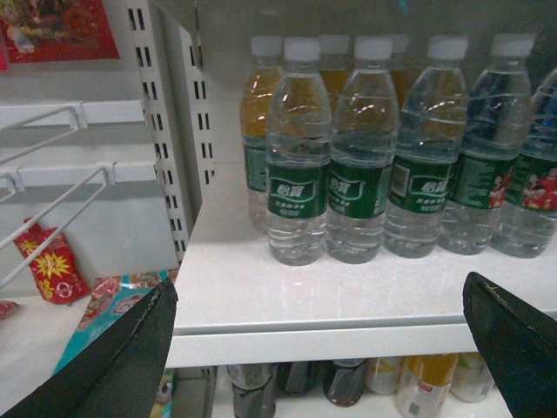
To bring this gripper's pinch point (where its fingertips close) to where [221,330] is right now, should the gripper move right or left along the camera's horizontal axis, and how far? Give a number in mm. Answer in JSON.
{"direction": "left", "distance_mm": 67}

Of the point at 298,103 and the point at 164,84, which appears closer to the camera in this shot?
the point at 298,103

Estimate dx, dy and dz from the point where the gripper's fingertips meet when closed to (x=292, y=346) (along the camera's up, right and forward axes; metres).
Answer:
(-0.091, -0.003, 0.215)

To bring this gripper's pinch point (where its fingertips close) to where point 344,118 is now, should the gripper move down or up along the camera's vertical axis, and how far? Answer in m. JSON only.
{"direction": "up", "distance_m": 0.115}

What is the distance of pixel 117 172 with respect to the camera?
563 millimetres

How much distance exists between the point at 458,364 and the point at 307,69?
47.6cm

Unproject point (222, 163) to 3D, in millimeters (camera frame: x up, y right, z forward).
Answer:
(95, -109, 599)

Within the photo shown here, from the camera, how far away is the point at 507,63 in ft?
1.031

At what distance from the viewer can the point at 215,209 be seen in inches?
19.78

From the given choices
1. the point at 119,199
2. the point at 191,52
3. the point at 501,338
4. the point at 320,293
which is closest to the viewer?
the point at 501,338

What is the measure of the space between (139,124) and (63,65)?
0.123 m

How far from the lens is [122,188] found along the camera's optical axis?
0.604m

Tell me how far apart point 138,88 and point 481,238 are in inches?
20.20

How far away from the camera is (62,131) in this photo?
53.4 centimetres

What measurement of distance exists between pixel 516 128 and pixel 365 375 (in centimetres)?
41.0

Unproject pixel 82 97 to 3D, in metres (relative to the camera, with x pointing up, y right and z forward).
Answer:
(0.183, -0.304, 0.519)

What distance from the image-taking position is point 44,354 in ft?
1.875

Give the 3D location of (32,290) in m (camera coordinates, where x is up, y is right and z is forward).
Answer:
(-0.141, -0.503, 0.692)

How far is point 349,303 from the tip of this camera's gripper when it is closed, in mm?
247

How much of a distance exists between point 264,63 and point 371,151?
0.482 feet

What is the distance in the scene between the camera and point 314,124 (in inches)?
12.40

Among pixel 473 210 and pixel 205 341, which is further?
pixel 473 210

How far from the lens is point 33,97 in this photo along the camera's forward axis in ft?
1.669

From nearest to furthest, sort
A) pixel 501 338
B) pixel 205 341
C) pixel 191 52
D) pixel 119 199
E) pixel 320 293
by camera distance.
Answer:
pixel 501 338, pixel 205 341, pixel 320 293, pixel 191 52, pixel 119 199

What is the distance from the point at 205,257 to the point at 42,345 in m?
0.404

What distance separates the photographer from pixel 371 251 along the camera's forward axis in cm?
38.4

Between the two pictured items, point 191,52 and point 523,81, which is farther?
point 191,52
